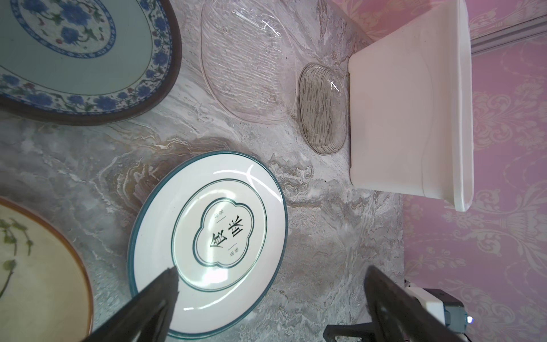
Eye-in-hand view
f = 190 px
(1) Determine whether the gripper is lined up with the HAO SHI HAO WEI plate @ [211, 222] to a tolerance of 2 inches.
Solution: Nope
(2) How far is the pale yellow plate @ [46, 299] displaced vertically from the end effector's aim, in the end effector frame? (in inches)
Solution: 1.8 inches down
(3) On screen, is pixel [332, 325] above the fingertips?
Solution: Nope
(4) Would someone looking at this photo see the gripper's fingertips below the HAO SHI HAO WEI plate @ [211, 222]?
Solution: Yep
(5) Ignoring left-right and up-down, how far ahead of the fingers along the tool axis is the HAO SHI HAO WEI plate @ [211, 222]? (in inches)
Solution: Around 4.0 inches
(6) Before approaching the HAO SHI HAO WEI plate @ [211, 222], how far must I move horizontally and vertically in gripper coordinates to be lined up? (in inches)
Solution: 2.6 inches left and 2.3 inches down
